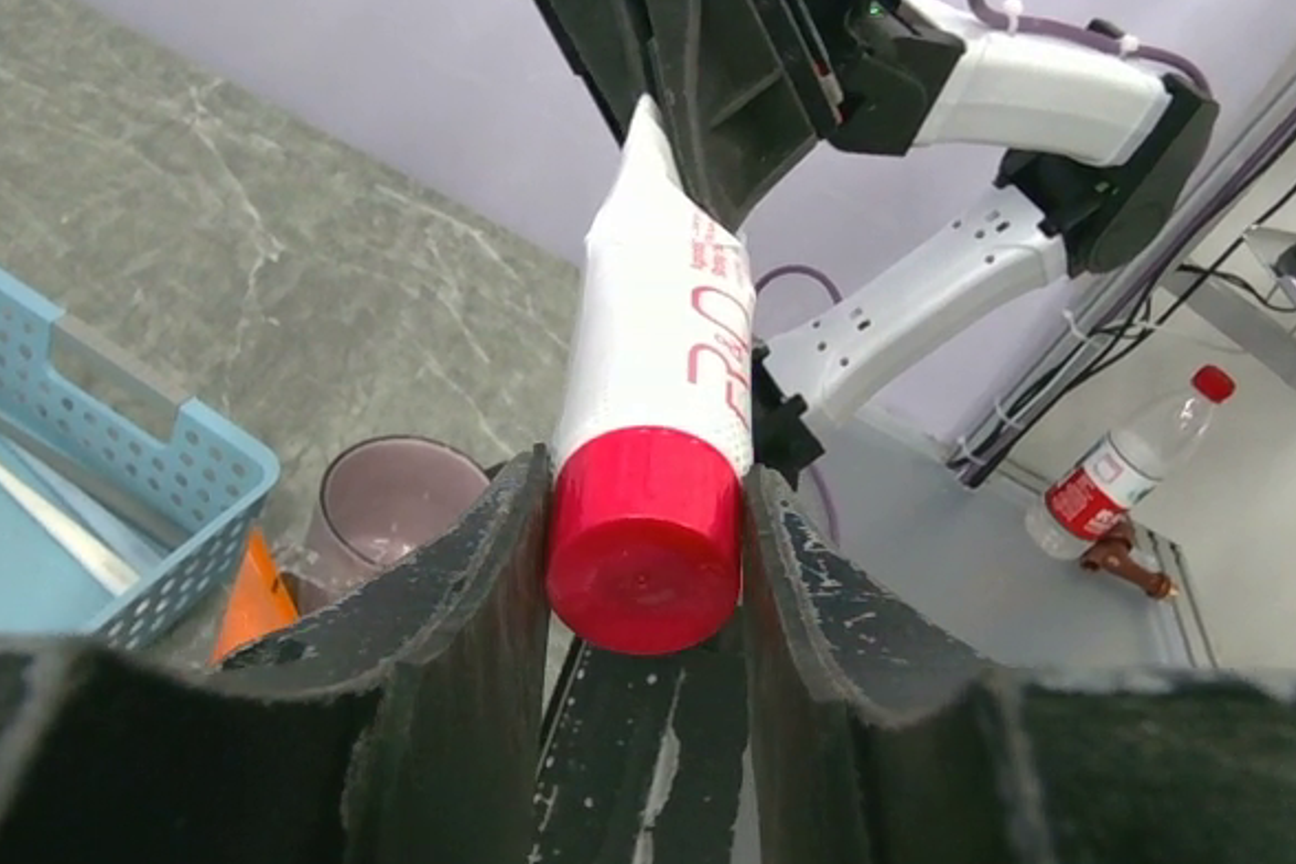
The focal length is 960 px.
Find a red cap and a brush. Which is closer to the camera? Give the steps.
Red cap: at (642, 576), depth ≈ 12.5 cm
Brush: at (104, 565), depth ≈ 47.5 cm
Compare the depths: 12.5 < 47.5
Closer to the camera: red cap
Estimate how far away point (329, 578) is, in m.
0.416
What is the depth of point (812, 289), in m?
0.902
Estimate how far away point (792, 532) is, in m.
0.111
